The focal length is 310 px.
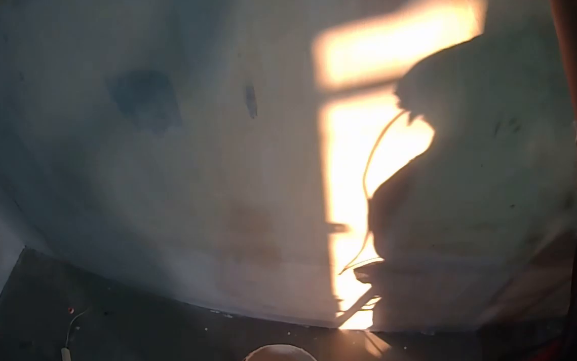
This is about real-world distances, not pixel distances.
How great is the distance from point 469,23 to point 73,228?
1.544m

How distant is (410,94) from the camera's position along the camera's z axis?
0.514 m

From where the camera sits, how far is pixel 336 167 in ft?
2.236

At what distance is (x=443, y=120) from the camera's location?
53.8 centimetres

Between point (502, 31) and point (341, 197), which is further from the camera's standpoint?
point (341, 197)

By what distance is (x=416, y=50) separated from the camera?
452 millimetres

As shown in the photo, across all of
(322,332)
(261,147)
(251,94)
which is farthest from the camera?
(322,332)

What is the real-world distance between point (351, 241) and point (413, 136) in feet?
1.317

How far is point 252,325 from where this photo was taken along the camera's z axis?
1.558m

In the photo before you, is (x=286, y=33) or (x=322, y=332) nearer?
(x=286, y=33)

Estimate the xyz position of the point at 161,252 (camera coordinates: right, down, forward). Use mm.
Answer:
(-495, 276, 1113)

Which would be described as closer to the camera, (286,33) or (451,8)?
(451,8)

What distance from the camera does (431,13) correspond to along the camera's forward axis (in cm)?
40.1

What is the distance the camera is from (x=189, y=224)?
0.947 metres

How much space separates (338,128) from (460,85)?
0.253m

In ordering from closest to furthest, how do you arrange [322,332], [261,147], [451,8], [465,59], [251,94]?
[451,8] < [465,59] < [251,94] < [261,147] < [322,332]

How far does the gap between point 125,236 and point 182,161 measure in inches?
22.62

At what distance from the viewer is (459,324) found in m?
1.191

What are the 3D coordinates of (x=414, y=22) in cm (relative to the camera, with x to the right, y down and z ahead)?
(19.6, -25.3, 41.9)

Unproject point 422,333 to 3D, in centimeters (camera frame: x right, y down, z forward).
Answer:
(66.2, 77.7, 132.9)

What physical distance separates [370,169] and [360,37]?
30.2cm

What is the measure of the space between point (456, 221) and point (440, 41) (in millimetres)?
487

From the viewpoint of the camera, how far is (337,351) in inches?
54.33
